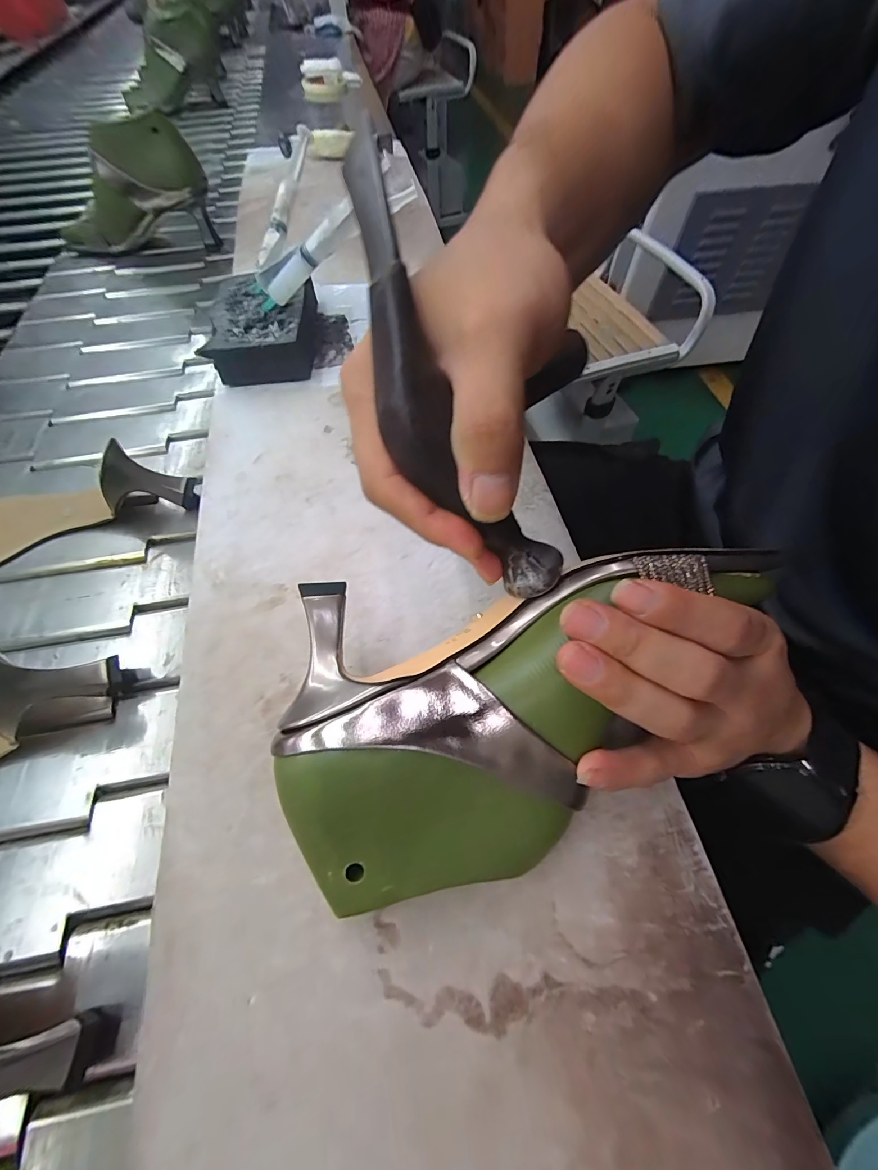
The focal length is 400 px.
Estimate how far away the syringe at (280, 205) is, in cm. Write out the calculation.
Opposite edges: (305, 125), (261, 270)
Physical span ≈ 13.8 cm
Span in pixels = √((305 - 261)² + (270 - 125)²) = 152 px
Depth = focal length · physical span / span in pixels = 400 · 13.8 / 152 = 36.3 cm
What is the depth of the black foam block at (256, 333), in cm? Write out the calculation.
Opposite edges: (197, 350), (317, 350)
Physical span ≈ 11.0 cm
Span in pixels = 317 - 197 = 120 px
Depth = focal length · physical span / span in pixels = 400 · 11.0 / 120 = 36.7 cm
